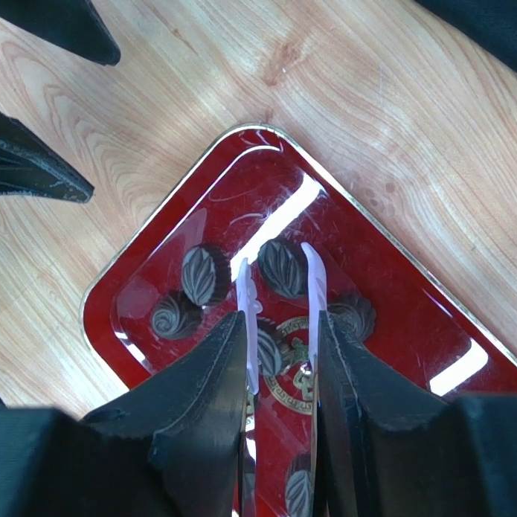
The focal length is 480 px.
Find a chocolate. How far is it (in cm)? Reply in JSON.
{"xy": [204, 272], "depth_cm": 26.3}
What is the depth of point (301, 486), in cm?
25.7
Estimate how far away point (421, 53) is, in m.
0.247
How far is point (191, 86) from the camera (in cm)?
27.8
